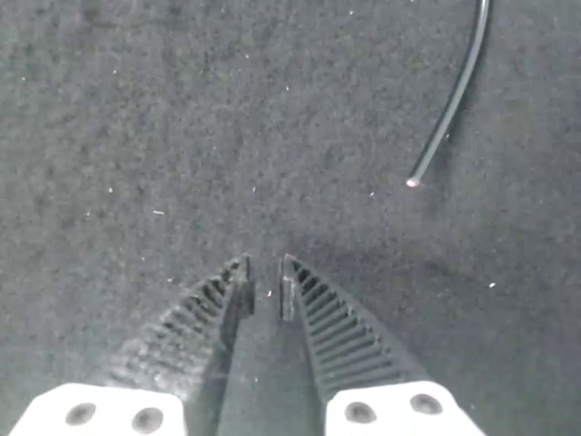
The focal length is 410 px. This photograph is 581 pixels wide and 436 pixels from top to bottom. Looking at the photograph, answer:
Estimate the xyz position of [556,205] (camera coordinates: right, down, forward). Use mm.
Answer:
(87, -2, 134)

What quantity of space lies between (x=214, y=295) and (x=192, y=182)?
1.89 inches

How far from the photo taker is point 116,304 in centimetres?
13.7

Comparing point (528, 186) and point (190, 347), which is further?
point (528, 186)

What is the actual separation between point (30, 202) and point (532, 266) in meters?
0.170

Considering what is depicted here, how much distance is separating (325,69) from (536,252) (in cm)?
9.2

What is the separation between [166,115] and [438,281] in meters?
0.107

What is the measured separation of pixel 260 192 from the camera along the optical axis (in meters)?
0.140

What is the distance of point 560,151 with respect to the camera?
13.3cm

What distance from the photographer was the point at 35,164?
14.5 centimetres

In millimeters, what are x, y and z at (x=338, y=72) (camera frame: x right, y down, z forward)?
(18, -47, 139)

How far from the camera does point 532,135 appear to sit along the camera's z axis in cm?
13.4

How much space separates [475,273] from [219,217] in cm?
8.7

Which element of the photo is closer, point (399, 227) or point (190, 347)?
point (190, 347)

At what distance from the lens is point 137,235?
0.141m

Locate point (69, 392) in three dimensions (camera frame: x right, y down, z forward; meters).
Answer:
(-0.040, 0.033, 0.076)

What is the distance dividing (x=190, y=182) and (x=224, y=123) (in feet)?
0.076

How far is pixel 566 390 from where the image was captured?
13.3cm

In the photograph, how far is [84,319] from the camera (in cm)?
14.0

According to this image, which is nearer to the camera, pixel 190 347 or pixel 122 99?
pixel 190 347

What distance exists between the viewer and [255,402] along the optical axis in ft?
0.430
